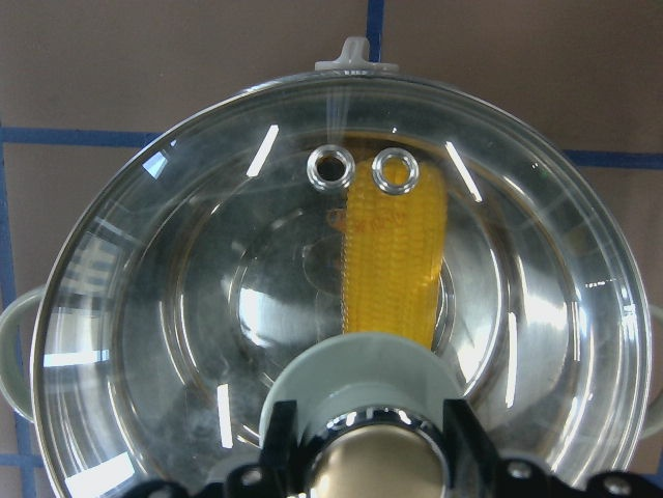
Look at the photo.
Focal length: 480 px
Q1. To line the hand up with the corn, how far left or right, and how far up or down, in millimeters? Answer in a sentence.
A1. Shift 17 mm right and 60 mm up.

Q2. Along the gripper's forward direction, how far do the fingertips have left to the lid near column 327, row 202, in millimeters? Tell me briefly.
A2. 117 mm in the pointing direction.

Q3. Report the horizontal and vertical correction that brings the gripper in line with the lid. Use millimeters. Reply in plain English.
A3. 16 mm left and 74 mm up to line up with the lid.

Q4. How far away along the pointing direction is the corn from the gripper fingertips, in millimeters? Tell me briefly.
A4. Close to 73 mm.

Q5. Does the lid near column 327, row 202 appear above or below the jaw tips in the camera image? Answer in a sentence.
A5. The lid near column 327, row 202 appears above the jaw tips in the camera image.

